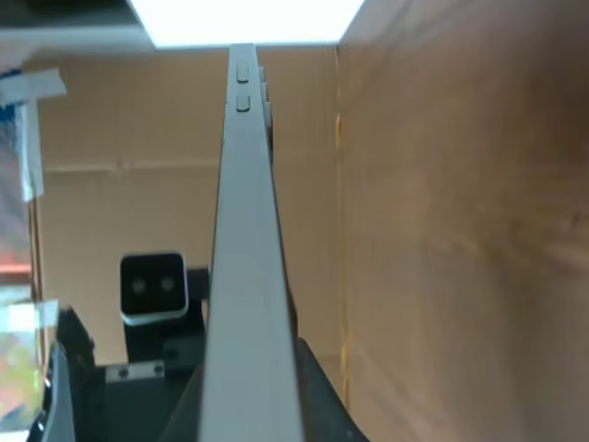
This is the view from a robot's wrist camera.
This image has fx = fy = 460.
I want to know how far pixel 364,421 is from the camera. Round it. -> 77 cm
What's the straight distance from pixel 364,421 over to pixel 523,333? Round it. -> 50 cm
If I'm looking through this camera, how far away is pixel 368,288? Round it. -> 72 cm
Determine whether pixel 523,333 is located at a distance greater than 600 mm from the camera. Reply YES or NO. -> NO
